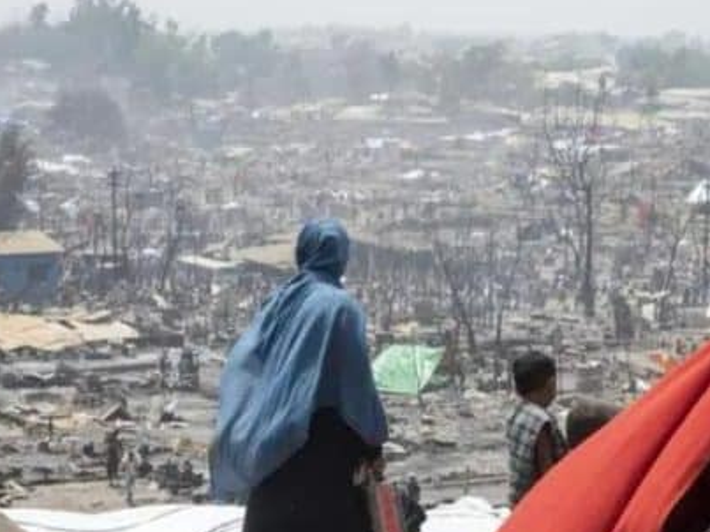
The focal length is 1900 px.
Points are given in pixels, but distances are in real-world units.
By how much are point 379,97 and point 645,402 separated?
1194 inches

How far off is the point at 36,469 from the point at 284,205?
13.7 metres

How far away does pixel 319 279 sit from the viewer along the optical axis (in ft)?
10.9

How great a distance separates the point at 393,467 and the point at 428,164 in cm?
1390

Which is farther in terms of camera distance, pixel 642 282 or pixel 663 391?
pixel 642 282

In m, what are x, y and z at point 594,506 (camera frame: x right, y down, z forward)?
(0.37, 0.37, 2.89)

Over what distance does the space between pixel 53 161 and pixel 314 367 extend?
27205mm

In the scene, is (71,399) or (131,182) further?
(131,182)

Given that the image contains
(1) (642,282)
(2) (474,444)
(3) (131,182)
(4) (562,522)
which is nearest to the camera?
(4) (562,522)

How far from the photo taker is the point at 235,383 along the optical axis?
11.1 feet

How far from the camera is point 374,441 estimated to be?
3.30 metres

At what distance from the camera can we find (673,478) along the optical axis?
2870mm

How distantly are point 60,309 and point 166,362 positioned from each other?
3.98 metres

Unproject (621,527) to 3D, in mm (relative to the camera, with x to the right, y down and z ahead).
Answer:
(398, 392, 2833)

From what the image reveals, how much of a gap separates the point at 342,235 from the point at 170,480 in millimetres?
12077

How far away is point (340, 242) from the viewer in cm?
335

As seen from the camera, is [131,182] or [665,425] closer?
[665,425]

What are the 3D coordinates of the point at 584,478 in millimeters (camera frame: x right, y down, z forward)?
(359, 333, 2965)

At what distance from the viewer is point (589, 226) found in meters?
27.5

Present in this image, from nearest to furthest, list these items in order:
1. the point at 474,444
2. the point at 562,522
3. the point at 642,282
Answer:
the point at 562,522 → the point at 474,444 → the point at 642,282

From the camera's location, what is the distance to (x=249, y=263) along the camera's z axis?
26.3 m

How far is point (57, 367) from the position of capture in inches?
890

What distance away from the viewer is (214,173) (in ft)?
103
